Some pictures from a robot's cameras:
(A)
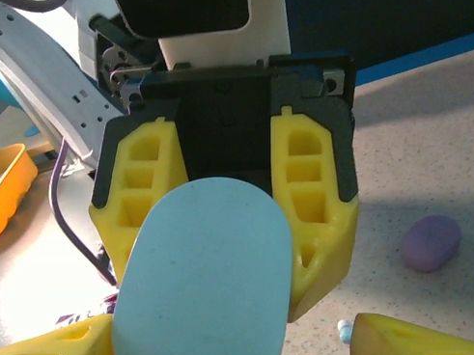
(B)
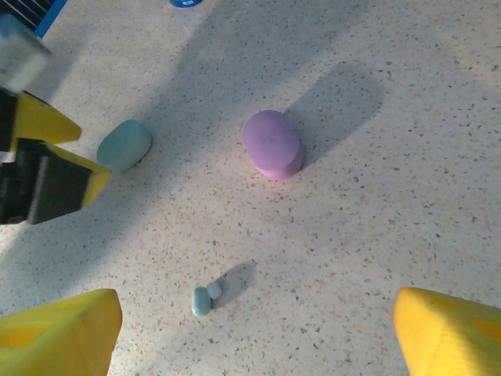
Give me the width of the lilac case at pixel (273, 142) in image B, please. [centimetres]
Best guess: 4.1 cm.
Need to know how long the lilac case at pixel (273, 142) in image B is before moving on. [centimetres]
It comes to about 6.0 cm.
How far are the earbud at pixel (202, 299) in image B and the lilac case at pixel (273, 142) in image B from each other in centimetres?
Approximately 13.0 cm.
